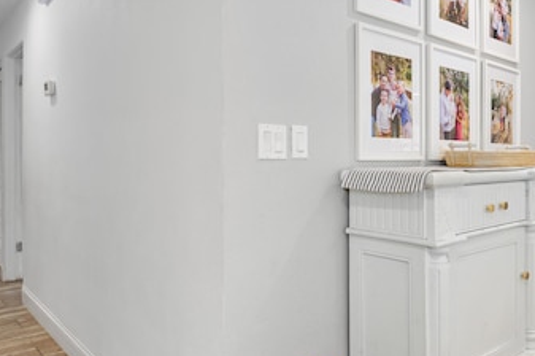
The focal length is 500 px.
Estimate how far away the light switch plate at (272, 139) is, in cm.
161.8
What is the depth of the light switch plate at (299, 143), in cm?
168.8
